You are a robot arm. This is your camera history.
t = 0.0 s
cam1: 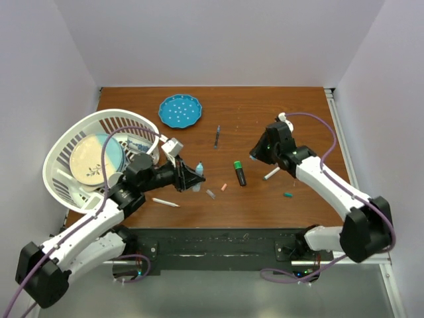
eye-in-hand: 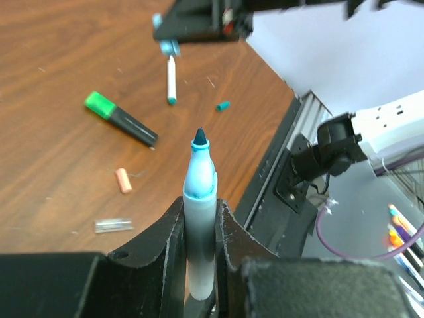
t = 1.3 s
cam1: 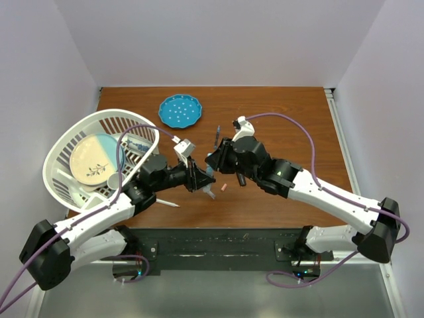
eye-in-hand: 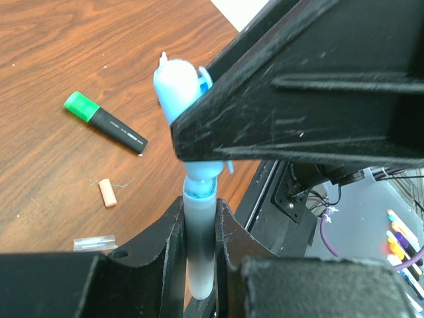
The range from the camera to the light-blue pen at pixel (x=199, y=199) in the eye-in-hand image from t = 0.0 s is 4 inches.
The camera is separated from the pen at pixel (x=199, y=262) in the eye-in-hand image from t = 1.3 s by 5 inches.
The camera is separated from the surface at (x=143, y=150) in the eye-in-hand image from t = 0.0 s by 15 inches.
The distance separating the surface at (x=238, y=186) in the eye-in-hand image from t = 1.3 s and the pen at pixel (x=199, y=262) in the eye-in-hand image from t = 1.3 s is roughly 12 inches.
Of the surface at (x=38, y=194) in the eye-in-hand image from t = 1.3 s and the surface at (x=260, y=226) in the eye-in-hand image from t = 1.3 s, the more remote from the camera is the surface at (x=260, y=226) in the eye-in-hand image from t = 1.3 s.
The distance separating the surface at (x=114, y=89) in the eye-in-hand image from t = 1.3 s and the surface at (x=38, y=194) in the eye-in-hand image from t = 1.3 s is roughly 7 inches.
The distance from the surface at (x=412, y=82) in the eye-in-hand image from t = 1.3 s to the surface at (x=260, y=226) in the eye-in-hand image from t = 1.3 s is 14 inches.
